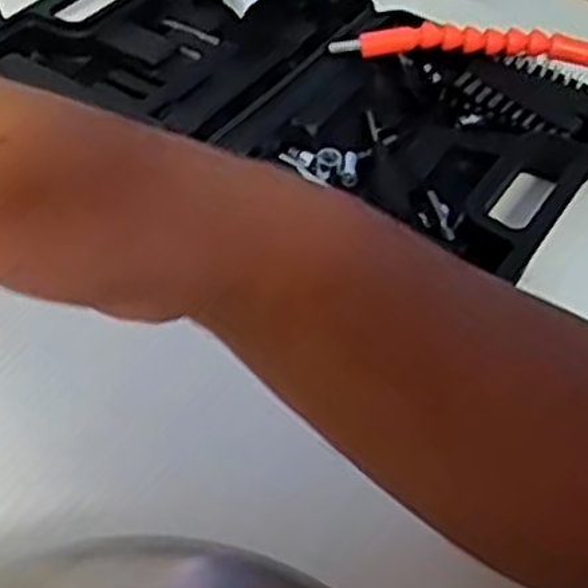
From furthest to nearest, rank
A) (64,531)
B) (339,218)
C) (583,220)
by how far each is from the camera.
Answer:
(583,220) → (64,531) → (339,218)

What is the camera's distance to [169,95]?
55.6 centimetres

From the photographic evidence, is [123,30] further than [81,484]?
Yes

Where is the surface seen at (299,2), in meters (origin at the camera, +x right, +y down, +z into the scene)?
(0.003, -0.193, 0.633)

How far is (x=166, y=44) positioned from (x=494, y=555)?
39.0 cm

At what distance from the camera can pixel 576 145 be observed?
54.0 cm

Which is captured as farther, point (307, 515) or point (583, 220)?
point (583, 220)

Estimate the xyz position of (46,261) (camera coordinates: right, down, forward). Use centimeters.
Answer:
(-5.5, -0.7, 21.0)

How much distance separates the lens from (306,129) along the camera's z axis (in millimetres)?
536

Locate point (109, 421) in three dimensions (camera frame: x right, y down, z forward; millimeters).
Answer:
(-76, 52, 382)

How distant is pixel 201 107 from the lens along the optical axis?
0.553 meters

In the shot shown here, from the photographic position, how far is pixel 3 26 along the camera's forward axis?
559mm

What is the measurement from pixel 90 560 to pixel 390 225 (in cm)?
15.4

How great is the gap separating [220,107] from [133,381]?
0.224 m

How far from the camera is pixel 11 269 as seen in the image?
21.1 centimetres

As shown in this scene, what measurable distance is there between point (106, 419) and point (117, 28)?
0.306m

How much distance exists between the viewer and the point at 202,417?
1.257 ft

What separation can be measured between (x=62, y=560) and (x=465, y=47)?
1.280 ft

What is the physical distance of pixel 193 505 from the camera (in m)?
0.387

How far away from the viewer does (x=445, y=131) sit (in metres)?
0.558

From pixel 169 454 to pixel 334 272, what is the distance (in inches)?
6.57

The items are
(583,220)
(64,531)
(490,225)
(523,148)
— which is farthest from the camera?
(583,220)

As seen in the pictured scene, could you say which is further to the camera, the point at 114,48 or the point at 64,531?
the point at 114,48
